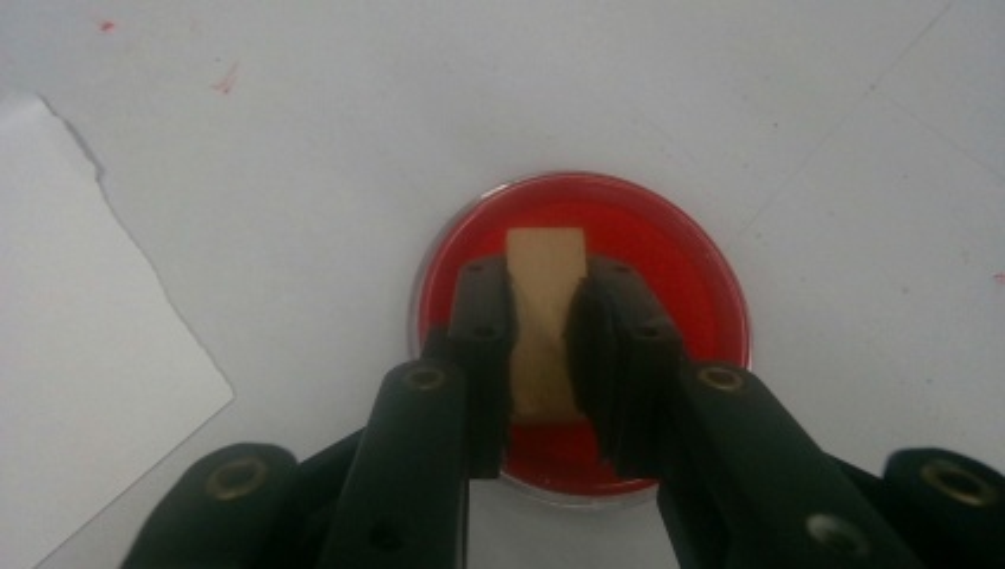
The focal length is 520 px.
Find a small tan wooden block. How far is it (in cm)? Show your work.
Pixel: (546, 254)
Endpoints: (546, 228), (546, 423)
Size in the image = 423 - 228 = 195 px
True size ≈ 3.5 cm
Depth = focal length × true size / size in the image = 520 × 3.5 / 195 = 9.3 cm
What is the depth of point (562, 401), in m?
0.091
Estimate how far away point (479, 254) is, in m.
0.124
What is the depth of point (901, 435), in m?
0.128
